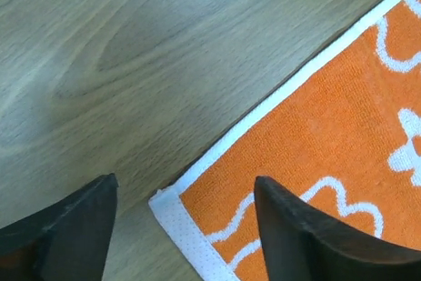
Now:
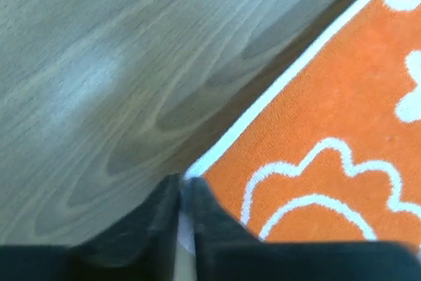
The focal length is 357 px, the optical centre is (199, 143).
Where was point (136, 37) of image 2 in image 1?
out of view
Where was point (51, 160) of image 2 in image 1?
out of view
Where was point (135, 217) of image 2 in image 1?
on the gripper
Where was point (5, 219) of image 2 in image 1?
out of view
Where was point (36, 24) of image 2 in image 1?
out of view
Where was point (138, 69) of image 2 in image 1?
out of view
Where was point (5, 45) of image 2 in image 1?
out of view
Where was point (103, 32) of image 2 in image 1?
out of view
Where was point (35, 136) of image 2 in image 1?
out of view
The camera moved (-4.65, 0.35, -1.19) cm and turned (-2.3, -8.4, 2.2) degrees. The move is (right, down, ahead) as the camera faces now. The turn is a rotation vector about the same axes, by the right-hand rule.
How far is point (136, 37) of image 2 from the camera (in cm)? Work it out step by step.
In image 1: out of view, so can't triangulate
Depth by eye ≈ 17.2 cm
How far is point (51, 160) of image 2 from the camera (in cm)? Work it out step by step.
In image 1: out of view, so can't triangulate
Depth by eye ≈ 18.0 cm
